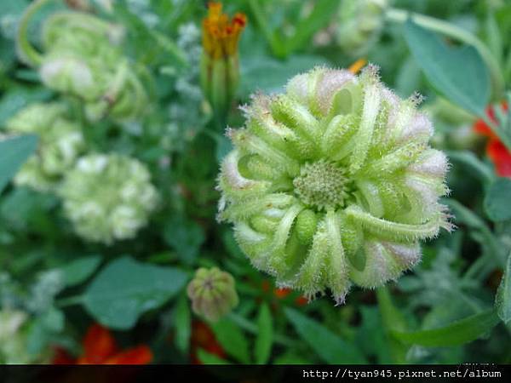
How wide do my fingers need to spread to hold the green leaf at (130,291) in centimetres? Answer in JSON.
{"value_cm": 1.9}

What's the camera's distance to the orange flower at (104,351) in centimetres? Answer in JSON.
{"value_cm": 32.2}

